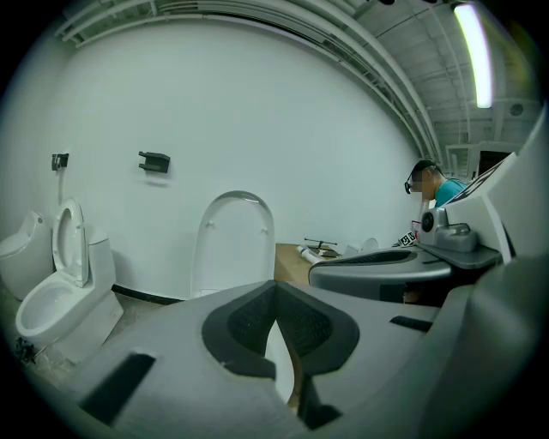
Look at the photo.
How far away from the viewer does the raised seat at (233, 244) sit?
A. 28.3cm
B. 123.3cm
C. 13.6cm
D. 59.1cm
D. 59.1cm
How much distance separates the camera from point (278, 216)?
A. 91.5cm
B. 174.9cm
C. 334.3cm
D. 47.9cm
A. 91.5cm
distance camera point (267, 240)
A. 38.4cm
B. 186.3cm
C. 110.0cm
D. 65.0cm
D. 65.0cm
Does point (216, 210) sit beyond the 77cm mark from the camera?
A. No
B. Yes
A. No
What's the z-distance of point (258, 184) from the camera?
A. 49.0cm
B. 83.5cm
B. 83.5cm
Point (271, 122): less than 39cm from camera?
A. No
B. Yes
A. No
